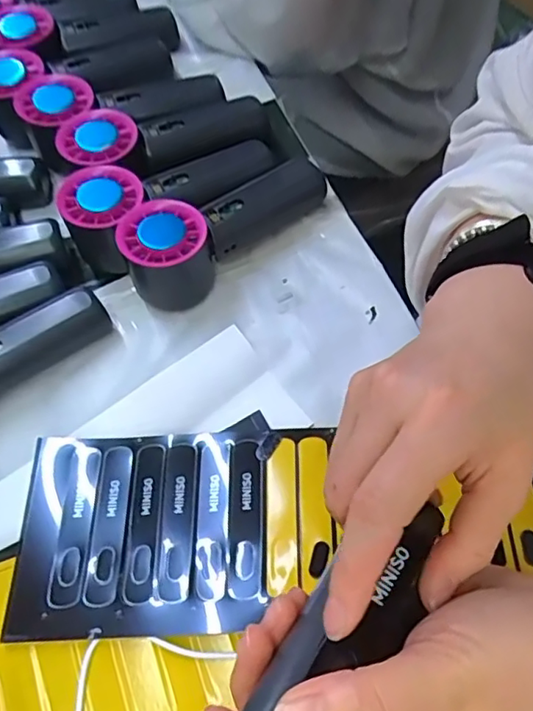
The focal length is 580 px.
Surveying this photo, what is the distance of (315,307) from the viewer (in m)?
0.404

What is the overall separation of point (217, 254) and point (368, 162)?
1.265ft

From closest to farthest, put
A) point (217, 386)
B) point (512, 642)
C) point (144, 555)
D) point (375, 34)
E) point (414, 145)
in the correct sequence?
point (512, 642) < point (144, 555) < point (217, 386) < point (375, 34) < point (414, 145)

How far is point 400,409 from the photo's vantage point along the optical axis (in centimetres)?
18.5

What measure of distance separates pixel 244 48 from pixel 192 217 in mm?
223

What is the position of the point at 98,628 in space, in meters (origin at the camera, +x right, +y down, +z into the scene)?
(-0.087, 0.142, 0.299)

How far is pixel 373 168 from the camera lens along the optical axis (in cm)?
74.2

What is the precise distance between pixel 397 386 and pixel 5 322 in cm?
31.1

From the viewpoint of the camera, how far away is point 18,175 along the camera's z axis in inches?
18.61

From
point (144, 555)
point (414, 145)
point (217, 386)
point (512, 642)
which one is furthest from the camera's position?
point (414, 145)

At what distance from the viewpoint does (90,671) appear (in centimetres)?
29.3

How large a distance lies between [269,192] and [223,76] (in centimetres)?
18.1

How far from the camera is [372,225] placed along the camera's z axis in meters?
0.853

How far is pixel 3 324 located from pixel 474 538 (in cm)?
33.8

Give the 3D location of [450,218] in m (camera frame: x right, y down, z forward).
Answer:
(0.099, -0.073, 0.309)

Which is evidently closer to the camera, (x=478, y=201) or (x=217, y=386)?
(x=478, y=201)

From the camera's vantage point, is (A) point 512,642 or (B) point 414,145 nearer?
(A) point 512,642

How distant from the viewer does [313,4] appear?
0.499 metres

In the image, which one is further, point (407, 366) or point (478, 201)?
point (478, 201)

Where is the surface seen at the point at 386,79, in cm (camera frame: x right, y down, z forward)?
(13.1, -29.5, 63.8)

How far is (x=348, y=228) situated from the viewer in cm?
43.7

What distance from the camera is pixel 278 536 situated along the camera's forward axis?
0.316 metres

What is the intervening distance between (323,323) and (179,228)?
112 millimetres
